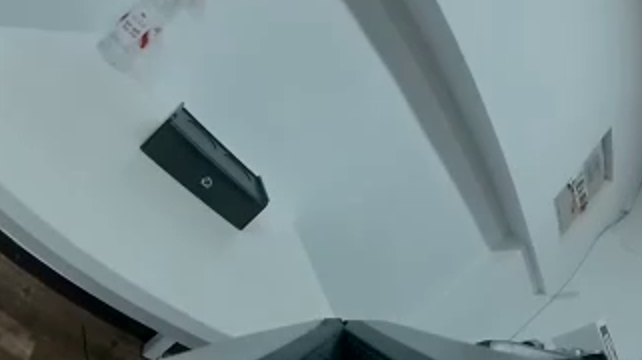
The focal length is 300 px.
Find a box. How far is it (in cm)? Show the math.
Pixel: (207, 169)
Edges: (159, 127), (258, 214)
Span in pixels = √((258 − 159)² + (214 − 127)²) = 132 px
True span ≈ 23.4 cm
Depth = focal length × true span ÷ span in pixels = 300 × 23.4 ÷ 132 = 53.2 cm
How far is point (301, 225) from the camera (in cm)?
99.4
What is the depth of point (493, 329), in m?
1.80
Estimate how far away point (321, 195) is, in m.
0.98
